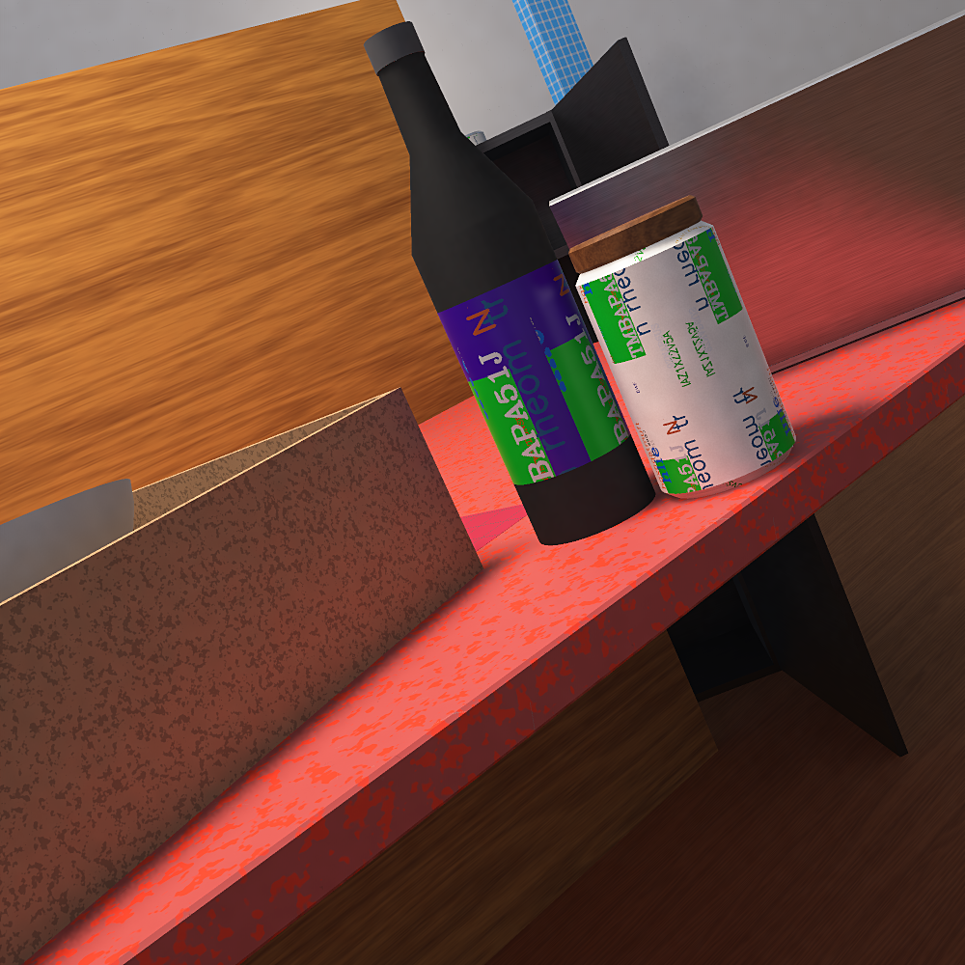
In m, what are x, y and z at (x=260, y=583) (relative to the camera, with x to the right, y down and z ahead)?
(-0.107, 0.049, 0.523)

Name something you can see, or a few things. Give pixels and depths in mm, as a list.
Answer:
- laptop [822, 196]: 754 mm

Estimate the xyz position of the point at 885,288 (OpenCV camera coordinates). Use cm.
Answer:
(29.4, -14.2, 79.1)

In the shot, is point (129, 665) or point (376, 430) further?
point (376, 430)

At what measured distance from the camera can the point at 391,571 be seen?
593mm

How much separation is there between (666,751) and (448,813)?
42.3 cm

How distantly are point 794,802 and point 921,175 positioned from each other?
111.2 centimetres

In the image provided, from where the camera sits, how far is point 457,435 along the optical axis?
4.184 feet

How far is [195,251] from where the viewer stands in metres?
1.409

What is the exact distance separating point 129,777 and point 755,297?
0.555 metres

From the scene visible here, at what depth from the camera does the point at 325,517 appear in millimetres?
565

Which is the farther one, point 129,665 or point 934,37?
point 934,37

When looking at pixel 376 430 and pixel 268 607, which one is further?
pixel 376 430

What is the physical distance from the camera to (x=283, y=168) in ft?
4.883

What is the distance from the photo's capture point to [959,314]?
2.477 ft

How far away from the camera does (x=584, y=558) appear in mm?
584

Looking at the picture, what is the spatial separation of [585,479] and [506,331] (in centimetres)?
9.4

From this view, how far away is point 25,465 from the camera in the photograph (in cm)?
127.1
